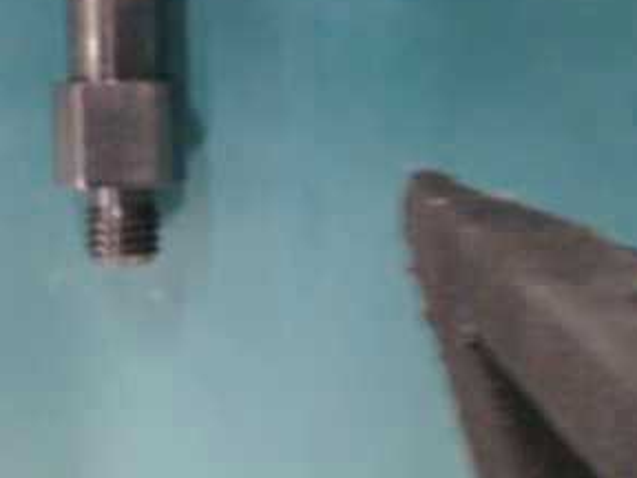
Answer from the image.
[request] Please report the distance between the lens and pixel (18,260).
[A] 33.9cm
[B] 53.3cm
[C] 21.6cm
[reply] C
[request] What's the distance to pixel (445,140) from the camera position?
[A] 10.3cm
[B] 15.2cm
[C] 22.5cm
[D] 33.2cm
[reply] C
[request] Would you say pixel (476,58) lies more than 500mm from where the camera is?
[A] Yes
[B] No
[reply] B
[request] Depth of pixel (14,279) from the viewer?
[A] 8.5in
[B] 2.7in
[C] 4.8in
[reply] A
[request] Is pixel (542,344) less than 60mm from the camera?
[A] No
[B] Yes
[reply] A
